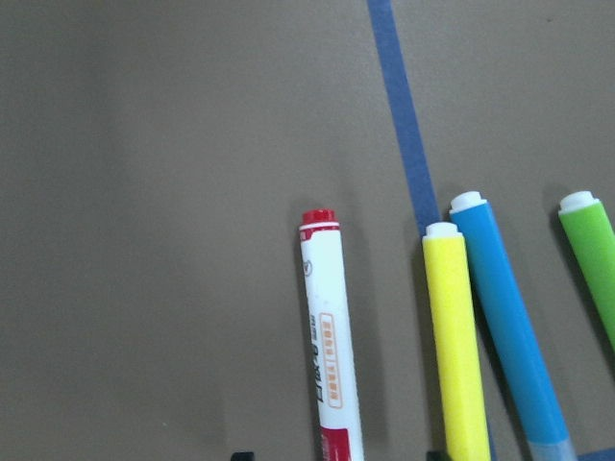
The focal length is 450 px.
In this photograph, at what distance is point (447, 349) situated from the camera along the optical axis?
0.155m

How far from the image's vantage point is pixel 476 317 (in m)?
0.167

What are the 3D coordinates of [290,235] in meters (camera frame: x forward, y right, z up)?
(0.169, -0.006, -0.001)

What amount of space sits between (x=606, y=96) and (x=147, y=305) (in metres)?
0.198

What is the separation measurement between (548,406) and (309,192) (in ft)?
0.370

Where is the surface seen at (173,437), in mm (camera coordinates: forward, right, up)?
(159, -48, -73)

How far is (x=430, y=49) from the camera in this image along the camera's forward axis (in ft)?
0.586

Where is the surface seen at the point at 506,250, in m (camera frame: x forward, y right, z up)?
(0.171, 0.077, -0.007)

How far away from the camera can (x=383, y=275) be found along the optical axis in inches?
6.63

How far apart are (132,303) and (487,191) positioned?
14.1 cm

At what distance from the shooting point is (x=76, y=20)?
17.4 cm

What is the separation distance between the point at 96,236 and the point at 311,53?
109mm

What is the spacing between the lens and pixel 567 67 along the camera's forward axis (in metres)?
0.180

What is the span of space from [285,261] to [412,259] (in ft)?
0.158

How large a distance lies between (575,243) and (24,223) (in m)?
0.206

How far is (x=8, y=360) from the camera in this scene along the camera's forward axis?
0.160 metres

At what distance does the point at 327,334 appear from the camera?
0.154 m

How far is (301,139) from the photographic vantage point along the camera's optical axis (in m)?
0.173
